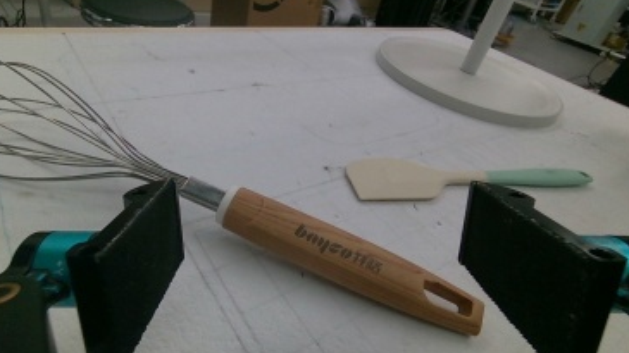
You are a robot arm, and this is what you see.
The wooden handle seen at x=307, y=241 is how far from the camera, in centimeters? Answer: 16 cm
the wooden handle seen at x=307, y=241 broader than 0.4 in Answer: Yes
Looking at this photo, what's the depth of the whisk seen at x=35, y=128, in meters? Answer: 0.21 m
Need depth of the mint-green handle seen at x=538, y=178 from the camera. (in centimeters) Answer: 27 cm
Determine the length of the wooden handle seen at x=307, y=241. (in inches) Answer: 5 in
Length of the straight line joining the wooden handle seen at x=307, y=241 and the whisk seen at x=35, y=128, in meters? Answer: 0.17 m
